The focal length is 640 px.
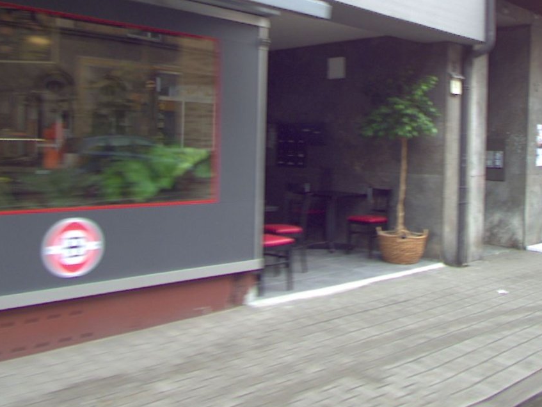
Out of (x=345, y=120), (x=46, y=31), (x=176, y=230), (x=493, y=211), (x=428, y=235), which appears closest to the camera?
(x=176, y=230)

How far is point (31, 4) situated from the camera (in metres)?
4.01

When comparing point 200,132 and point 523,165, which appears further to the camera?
point 523,165

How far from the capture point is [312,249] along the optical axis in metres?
8.41

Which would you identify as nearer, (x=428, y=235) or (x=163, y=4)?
(x=163, y=4)

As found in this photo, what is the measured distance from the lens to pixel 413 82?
24.9ft

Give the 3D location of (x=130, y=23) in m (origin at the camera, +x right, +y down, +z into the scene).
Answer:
(-1.01, -1.24, 4.49)

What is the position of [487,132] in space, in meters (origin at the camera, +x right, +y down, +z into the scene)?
(2.80, -0.89, 8.16)

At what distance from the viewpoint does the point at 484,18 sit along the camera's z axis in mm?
7575

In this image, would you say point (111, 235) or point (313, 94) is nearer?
point (111, 235)

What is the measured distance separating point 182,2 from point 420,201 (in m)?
4.43

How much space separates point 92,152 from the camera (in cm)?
515

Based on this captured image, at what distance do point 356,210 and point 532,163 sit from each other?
8.88 ft

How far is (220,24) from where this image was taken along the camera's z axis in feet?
16.6

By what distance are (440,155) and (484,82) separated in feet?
7.27

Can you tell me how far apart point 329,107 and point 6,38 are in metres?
4.38

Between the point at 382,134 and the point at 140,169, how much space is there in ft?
14.0

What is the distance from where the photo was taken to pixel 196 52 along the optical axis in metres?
5.43

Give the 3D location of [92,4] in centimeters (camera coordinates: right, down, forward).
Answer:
(-122, -131, 428)

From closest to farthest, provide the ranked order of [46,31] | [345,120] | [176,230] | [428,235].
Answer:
[176,230] → [46,31] → [428,235] → [345,120]

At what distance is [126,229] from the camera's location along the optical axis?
466 centimetres

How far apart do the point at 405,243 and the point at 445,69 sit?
212 centimetres

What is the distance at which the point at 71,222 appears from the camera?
4.40 metres
